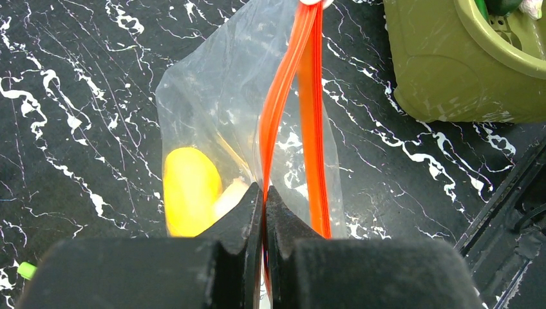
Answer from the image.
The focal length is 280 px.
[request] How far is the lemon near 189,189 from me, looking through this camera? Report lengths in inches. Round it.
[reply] 12 in.
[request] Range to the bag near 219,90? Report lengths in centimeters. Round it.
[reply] 39 cm.
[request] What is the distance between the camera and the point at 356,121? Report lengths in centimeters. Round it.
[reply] 38 cm.
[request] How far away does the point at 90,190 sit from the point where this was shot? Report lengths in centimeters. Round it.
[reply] 33 cm.
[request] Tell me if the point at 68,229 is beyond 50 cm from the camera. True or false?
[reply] False.
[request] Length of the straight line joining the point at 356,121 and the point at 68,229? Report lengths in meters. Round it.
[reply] 0.38 m.
